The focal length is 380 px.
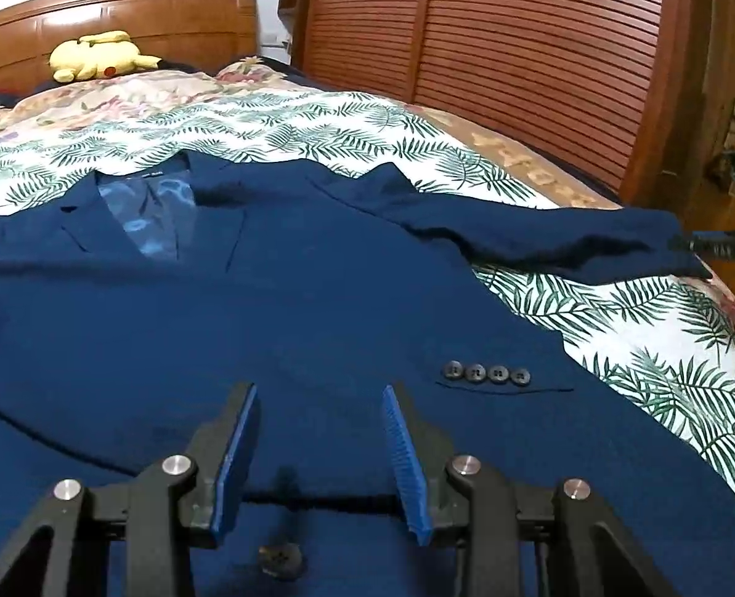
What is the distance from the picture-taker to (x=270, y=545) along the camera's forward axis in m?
0.12

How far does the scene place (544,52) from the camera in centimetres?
65.2

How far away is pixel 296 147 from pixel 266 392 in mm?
474

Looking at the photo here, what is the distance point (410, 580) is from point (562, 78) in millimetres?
895

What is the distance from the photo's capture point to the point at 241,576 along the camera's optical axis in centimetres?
10.8

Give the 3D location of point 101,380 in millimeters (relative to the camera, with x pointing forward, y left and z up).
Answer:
(167, 145, -46)

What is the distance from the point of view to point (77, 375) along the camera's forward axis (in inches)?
6.45

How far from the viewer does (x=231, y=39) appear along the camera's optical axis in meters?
1.41

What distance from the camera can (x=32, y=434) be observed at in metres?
0.12

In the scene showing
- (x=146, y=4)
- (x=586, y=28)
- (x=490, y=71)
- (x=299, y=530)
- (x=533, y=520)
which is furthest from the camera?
(x=146, y=4)

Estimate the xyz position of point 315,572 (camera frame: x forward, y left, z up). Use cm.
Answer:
(11.7, 1.7, -10.6)

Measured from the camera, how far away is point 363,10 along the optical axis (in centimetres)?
103.3

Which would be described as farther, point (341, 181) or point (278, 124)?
point (278, 124)

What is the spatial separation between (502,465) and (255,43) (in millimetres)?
1976

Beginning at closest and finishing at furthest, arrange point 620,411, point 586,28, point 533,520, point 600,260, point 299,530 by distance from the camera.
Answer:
point 533,520, point 299,530, point 620,411, point 600,260, point 586,28

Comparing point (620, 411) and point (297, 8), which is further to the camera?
point (297, 8)

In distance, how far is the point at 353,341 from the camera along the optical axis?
0.770 feet

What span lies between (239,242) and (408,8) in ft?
3.39

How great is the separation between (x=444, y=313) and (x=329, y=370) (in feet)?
0.32

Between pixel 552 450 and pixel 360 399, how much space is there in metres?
0.11

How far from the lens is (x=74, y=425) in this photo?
139 mm

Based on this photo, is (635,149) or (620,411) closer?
(620,411)

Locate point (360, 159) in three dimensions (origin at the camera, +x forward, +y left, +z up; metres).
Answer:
(0.543, 0.008, 0.208)
